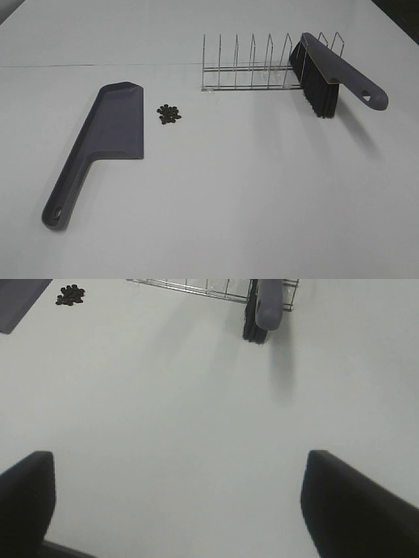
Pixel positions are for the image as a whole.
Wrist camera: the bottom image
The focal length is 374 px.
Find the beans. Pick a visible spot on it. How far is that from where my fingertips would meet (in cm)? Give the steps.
Where the fingertips would meet: pixel (179, 476), depth ≈ 12.0 cm
Beans: pixel (71, 295), depth ≈ 62.5 cm
Ahead = object depth − fingertip depth = 62.5 − 12.0 = 50.5 cm
Right of the fingertips ≈ -17.9 cm
Down from the fingertips ≈ -17.0 cm
Distance = √(ahead² + right² + down²) = √(50.5² + (-17.9)² + (-17.0)²) = 56.2 cm
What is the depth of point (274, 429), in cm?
45.3
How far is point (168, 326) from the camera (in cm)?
58.5
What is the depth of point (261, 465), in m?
0.418
